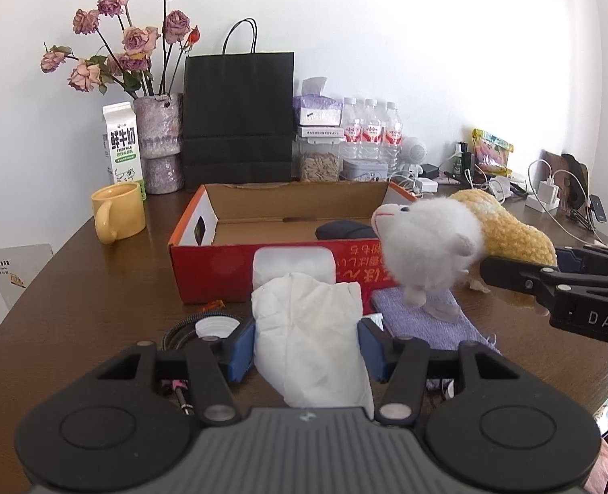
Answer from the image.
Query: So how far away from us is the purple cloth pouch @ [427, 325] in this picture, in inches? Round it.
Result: 11 inches
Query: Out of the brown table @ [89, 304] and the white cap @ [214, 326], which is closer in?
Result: the white cap
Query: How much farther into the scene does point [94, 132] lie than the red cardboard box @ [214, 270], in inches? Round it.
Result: 14 inches
